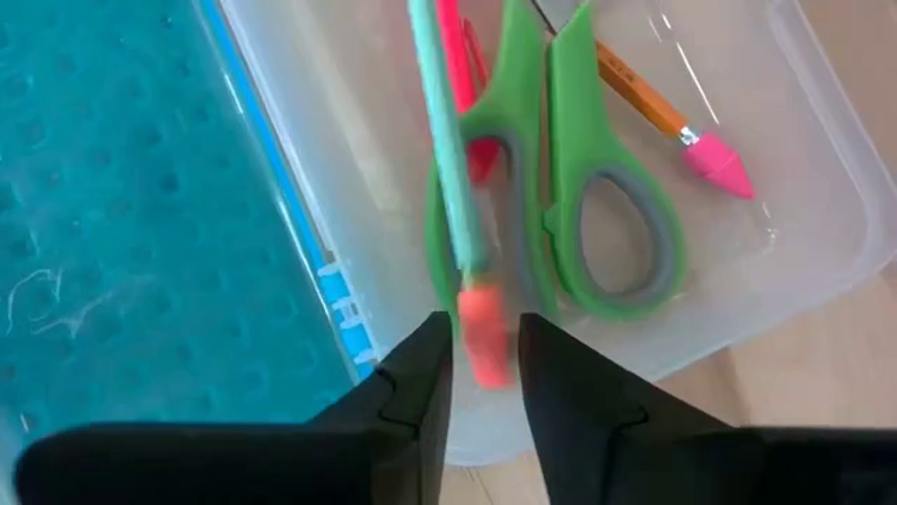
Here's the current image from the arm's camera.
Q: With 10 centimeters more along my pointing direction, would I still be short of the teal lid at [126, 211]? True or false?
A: False
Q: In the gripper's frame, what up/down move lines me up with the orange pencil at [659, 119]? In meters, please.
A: 0.047 meters up
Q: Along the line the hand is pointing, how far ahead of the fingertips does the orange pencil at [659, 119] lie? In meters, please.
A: 0.051 meters
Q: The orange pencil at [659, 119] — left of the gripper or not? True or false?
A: False
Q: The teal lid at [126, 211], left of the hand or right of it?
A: Left
